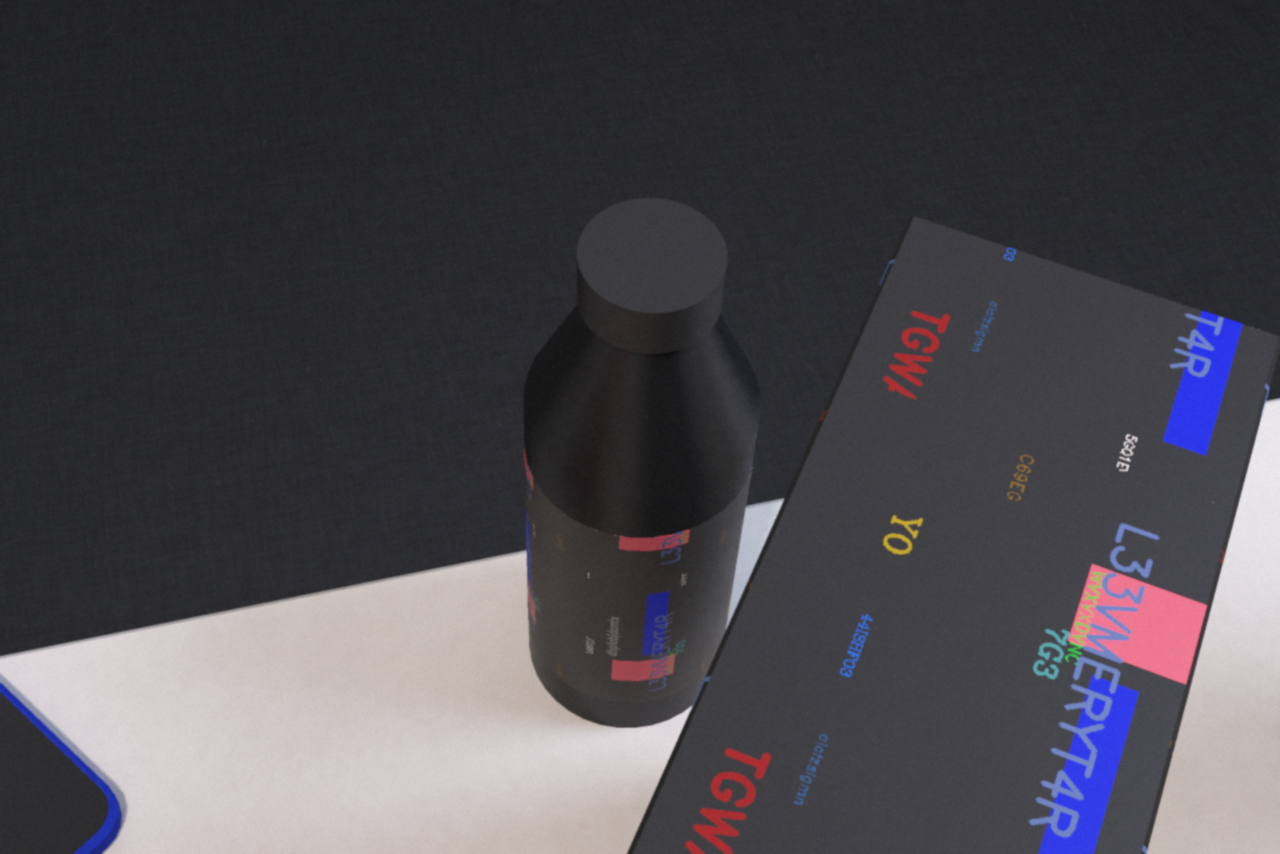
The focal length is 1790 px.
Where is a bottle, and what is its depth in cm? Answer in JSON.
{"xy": [637, 469], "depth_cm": 37.6}
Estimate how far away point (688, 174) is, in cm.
147.1
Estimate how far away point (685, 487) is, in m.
0.381
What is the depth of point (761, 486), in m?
1.296
